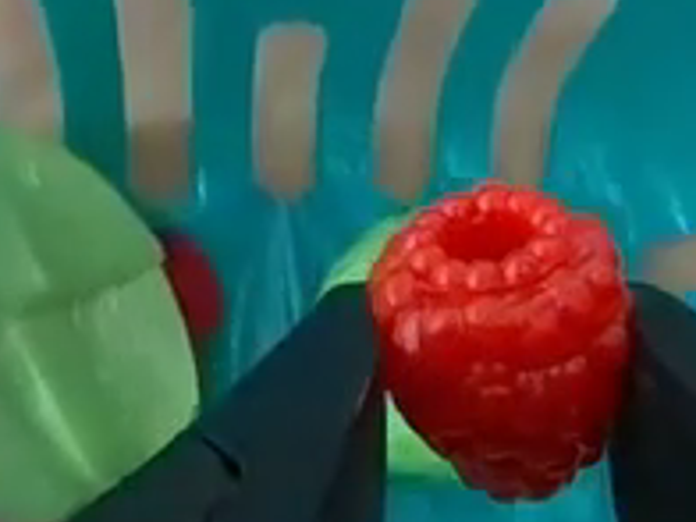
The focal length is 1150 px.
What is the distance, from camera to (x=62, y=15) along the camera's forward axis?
20.2 cm

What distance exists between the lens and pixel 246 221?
0.805 feet

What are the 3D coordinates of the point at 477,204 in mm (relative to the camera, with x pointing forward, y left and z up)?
(102, -12, 5)

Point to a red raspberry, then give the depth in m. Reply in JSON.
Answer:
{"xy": [502, 339], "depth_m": 0.093}

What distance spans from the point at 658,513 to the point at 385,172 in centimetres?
16.6

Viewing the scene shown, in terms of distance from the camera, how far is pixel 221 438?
0.248 ft

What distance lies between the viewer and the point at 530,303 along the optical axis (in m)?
0.09

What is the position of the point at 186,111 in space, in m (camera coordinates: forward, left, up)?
(0.238, 0.033, 0.031)

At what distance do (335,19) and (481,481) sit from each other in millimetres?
129

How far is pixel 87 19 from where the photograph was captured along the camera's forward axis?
8.07 inches

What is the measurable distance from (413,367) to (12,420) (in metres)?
0.12

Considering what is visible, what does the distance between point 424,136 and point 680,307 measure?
0.15m

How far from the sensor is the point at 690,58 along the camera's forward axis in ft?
0.71

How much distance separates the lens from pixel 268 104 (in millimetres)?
239

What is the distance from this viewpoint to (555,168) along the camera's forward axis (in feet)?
0.83
